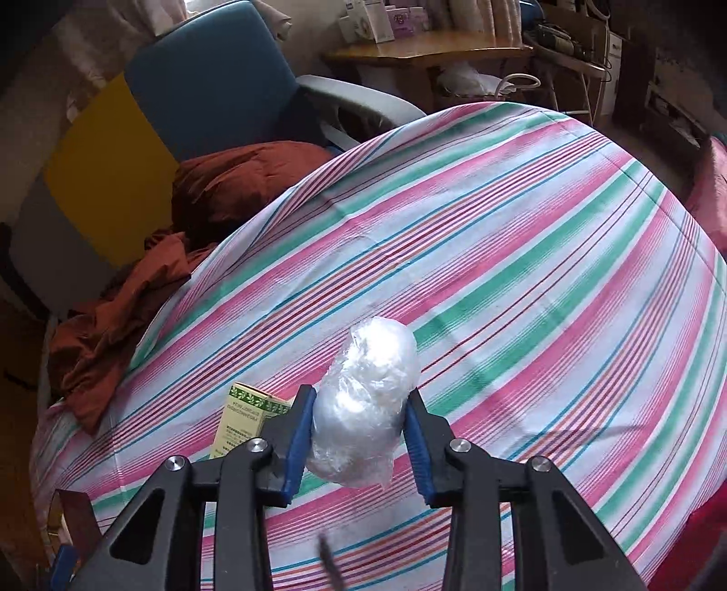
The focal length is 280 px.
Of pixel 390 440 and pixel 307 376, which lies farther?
pixel 307 376

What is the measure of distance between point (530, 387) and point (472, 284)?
0.082m

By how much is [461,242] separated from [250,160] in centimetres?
37.3

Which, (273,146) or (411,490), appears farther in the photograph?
(273,146)

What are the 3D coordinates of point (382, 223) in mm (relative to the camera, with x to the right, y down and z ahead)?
(22, -79, 228)

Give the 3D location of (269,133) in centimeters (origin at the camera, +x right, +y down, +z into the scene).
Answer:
(-23.0, -48.2, 59.0)

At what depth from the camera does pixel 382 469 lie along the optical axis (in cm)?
10.7

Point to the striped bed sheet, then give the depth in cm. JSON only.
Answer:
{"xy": [522, 272], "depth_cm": 17.8}

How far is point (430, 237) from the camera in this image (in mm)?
211

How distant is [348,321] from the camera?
0.652 ft

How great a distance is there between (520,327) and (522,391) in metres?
0.043

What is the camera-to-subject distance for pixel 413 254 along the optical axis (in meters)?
0.208

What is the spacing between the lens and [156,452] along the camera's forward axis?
19.1 cm

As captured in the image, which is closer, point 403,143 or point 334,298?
point 334,298

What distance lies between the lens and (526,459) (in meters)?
0.128

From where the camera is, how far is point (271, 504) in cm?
6.4

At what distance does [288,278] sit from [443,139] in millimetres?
233

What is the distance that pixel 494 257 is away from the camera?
0.189 m
